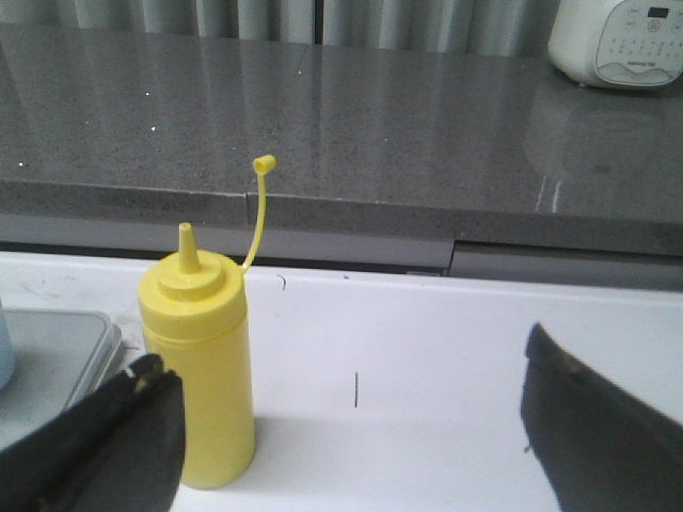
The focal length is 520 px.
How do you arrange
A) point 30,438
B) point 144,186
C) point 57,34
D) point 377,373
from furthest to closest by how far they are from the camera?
point 57,34
point 144,186
point 377,373
point 30,438

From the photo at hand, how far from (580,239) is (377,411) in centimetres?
28.7

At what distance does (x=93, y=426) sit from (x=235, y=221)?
496 millimetres

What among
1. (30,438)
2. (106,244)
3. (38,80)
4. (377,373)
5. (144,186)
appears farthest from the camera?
(38,80)

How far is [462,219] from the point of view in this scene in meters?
0.549

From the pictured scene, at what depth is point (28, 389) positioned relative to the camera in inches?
15.48

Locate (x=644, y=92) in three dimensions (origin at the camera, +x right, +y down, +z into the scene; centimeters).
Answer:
(52.3, -25.9, 90.7)

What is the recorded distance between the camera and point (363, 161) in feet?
2.049

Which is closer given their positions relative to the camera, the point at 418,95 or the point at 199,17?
the point at 418,95

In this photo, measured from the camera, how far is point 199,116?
712mm

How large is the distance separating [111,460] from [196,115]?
69.2 centimetres

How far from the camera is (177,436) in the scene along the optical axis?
0.315 ft

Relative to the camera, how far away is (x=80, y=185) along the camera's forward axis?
542mm

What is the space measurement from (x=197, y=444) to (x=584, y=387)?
0.312m

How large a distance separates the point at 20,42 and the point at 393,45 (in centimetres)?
70.0

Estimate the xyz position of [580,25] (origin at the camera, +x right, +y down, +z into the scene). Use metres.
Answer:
(0.395, -0.358, 0.867)

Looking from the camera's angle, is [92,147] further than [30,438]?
Yes

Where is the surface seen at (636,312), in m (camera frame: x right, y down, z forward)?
(0.316, 0.072, 0.562)

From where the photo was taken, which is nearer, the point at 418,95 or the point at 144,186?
the point at 144,186

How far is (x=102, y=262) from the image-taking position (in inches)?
23.29

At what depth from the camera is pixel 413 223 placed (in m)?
0.556

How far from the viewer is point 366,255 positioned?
59.4cm

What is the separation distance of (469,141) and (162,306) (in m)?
0.511
